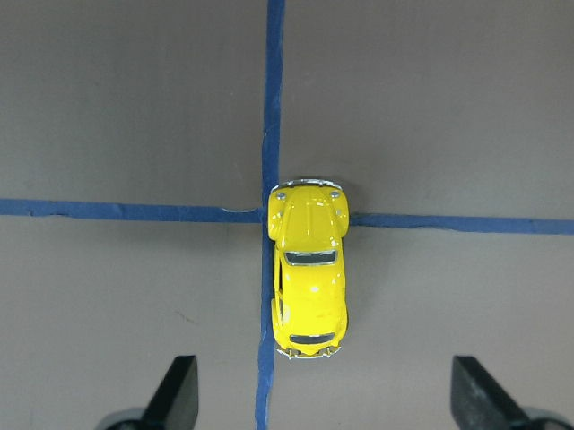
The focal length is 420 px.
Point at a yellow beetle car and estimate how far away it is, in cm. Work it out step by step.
Pixel: (308, 215)
Opposite edges: (273, 269), (343, 269)
Span in the image = 343 - 273 = 70 px
Physical span ≈ 4.1 cm
Depth = focal length × physical span / span in the image = 420 × 4.1 / 70 = 24.6 cm
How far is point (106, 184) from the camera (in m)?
0.252
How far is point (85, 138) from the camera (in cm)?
24.6
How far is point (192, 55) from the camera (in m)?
0.241
